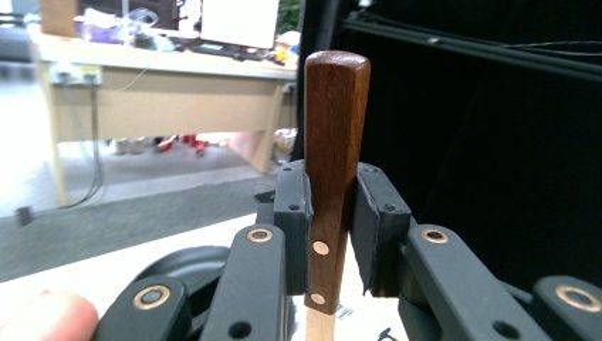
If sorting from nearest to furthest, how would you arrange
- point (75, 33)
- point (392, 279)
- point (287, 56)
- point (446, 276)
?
point (446, 276) → point (392, 279) → point (75, 33) → point (287, 56)

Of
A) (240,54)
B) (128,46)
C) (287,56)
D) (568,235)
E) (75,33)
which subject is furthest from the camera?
(287,56)

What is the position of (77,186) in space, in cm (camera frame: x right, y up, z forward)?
(-121.7, -8.7, 166.2)

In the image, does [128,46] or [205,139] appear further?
[205,139]

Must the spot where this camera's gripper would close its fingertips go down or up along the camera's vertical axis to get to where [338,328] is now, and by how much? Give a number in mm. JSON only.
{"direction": "down", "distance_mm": 207}

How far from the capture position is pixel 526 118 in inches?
26.63

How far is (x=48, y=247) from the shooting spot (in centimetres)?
125.8

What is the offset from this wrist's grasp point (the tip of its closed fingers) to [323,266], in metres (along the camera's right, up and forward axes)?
(-0.002, -0.028, 0.000)

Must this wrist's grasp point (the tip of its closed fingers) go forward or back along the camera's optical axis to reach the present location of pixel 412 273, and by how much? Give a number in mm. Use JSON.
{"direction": "back", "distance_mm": 43}

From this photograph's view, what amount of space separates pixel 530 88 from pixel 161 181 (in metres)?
1.84

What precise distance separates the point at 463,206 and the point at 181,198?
146.9cm

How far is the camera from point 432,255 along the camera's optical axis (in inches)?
2.50

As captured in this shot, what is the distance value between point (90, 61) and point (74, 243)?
0.78 metres

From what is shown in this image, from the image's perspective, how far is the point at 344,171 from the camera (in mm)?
90

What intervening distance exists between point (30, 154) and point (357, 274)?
7.192 feet

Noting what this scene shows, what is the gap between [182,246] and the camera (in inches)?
19.42

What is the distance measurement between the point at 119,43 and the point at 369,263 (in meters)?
2.15

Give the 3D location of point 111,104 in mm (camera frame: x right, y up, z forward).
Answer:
(-910, 319, 1469)

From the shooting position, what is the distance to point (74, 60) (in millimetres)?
1283

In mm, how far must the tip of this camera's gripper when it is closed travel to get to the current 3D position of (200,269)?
385

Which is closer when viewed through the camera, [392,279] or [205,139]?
[392,279]

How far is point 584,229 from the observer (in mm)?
660

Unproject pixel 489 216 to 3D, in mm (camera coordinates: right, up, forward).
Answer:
(475, -116, 774)

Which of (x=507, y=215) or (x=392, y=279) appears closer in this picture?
(x=392, y=279)

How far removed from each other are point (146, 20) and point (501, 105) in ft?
6.98

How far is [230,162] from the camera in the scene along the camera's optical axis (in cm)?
230.9

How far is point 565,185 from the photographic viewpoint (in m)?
0.66
